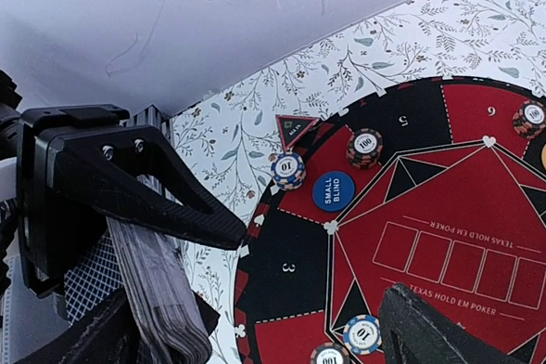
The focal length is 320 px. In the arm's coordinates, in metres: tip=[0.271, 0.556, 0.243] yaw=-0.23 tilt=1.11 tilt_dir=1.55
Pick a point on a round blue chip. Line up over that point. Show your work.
Round blue chip: pixel (333, 192)
Going straight down, the gripper lands at: (352, 325)
Error right in the picture ≈ -0.002 m
Error up in the picture ≈ 0.145 m
Picture right, in the arm's axes = (cos(yaw), sin(yaw)) = (cos(-0.23), sin(-0.23)) = (0.974, -0.228)
Picture up, in the arm's axes = (-sin(yaw), cos(yaw)) = (0.228, 0.974)
Move = error right * picture right + error up * picture up = -0.002 * (0.974, -0.228) + 0.145 * (0.228, 0.974) = (0.031, 0.142) m
Goal = tip + move = (0.271, 0.556) + (0.031, 0.142) = (0.302, 0.698) m
Length of the move = sqrt(0.031^2 + 0.142^2) = 0.145 m
Lined up before moving (within 0.02 m)? 0.145 >= 0.02, so no
